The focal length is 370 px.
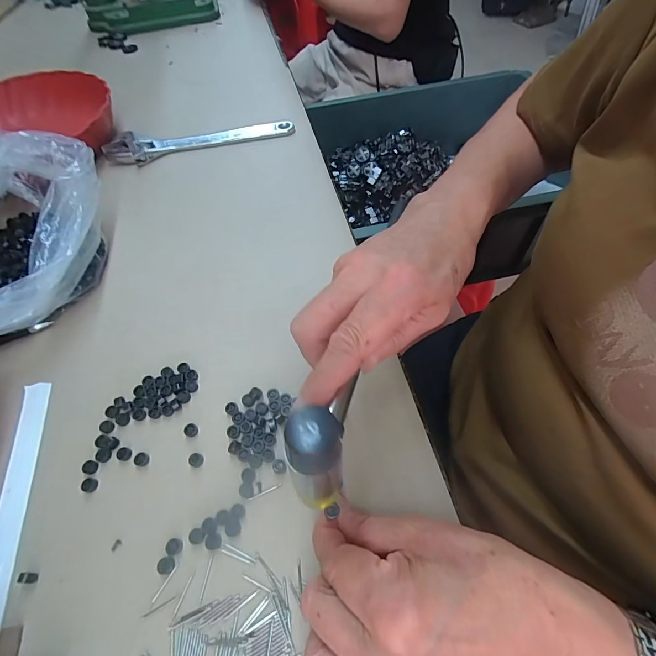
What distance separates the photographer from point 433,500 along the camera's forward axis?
241 mm

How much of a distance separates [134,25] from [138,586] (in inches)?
35.67

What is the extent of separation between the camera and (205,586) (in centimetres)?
22.4

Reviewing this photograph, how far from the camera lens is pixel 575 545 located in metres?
0.23

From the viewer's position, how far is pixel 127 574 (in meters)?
0.23

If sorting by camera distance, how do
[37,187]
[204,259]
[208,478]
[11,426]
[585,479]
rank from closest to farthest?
[585,479] < [208,478] < [11,426] < [37,187] < [204,259]

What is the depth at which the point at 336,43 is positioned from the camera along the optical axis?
2.784 feet

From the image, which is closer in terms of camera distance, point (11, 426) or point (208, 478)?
point (208, 478)

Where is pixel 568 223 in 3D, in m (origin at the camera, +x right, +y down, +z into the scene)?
(0.146, -0.064, 0.219)

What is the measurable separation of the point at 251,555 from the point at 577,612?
17.1 centimetres

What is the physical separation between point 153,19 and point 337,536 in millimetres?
918

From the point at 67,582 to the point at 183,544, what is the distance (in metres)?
0.07

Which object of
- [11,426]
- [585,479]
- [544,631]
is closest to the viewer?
[544,631]

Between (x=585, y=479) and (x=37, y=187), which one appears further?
(x=37, y=187)

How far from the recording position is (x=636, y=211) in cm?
18.3

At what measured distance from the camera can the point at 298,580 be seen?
223mm

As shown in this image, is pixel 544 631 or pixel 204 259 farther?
pixel 204 259

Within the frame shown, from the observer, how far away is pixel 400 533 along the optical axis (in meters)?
0.20

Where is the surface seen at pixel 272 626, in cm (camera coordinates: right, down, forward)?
(-3.1, 16.5, 21.1)

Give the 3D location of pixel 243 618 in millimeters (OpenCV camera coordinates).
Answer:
(-48, 163, 215)

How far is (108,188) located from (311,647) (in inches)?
20.20

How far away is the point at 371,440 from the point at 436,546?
8.7cm

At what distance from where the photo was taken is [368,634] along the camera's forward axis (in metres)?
0.16
